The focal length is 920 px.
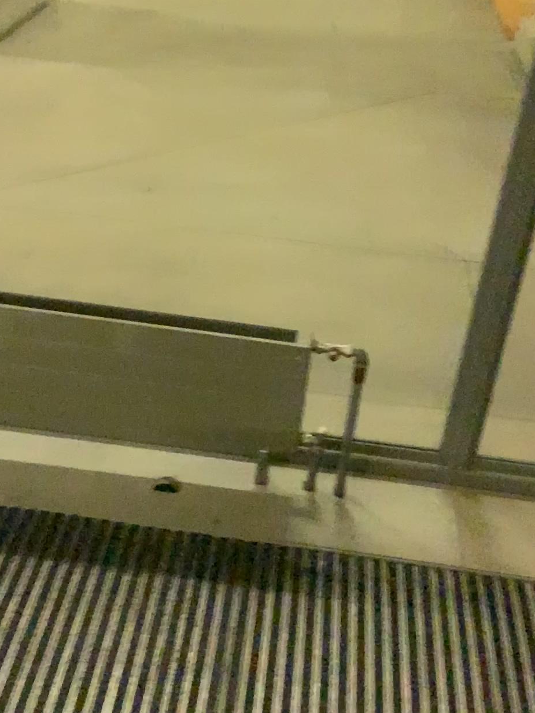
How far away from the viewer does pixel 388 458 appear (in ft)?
7.01

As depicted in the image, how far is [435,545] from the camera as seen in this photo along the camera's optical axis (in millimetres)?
1982

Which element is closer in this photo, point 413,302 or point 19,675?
point 19,675

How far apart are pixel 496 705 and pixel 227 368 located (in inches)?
31.6

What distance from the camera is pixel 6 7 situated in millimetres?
4673

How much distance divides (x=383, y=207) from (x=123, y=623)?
2.06 m

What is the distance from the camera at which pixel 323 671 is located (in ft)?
5.59

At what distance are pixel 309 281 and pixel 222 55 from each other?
2.26 m

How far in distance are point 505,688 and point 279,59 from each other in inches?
146

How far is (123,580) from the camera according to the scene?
1832 mm

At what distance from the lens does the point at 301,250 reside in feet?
10.1

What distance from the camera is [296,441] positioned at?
207cm

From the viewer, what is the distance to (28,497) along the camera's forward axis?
1991 mm

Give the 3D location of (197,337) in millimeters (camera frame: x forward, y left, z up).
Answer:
(1884, 144, 40)

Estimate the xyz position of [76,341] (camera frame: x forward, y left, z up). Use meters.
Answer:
(1.90, 0.40, 0.03)

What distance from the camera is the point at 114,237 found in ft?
9.95

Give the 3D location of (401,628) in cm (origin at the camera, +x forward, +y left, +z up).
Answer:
(180, -25, -52)

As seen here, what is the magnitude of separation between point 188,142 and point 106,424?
2.00 meters

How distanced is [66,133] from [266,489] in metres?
2.20
